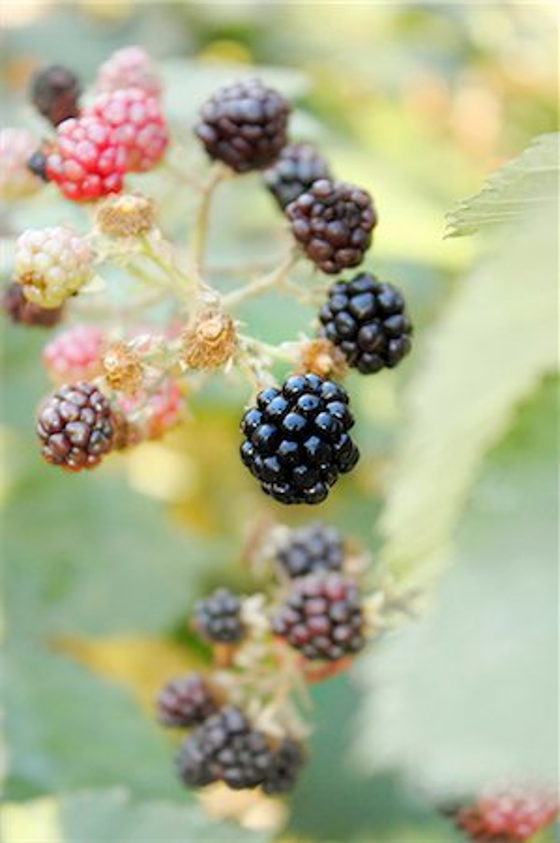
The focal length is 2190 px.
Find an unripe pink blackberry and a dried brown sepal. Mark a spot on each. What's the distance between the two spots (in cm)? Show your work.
Unripe pink blackberry: pixel (133, 124), depth ≈ 37.4 cm
Dried brown sepal: pixel (208, 341), depth ≈ 32.0 cm
Difference in the image plane ≈ 4.2 cm
Depth difference = 37.4 - 32.0 = 5.4 cm
Straight-line distance = sqrt(difference in the image plane^2 + depth difference^2) = sqrt(4.2^2 + 5.4^2) = 6.8 cm
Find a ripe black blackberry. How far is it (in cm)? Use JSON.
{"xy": [300, 439], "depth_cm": 31.1}
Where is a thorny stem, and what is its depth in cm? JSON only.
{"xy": [263, 281], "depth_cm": 36.0}
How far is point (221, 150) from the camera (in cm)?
38.4
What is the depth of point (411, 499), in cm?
35.9
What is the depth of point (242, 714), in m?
0.387
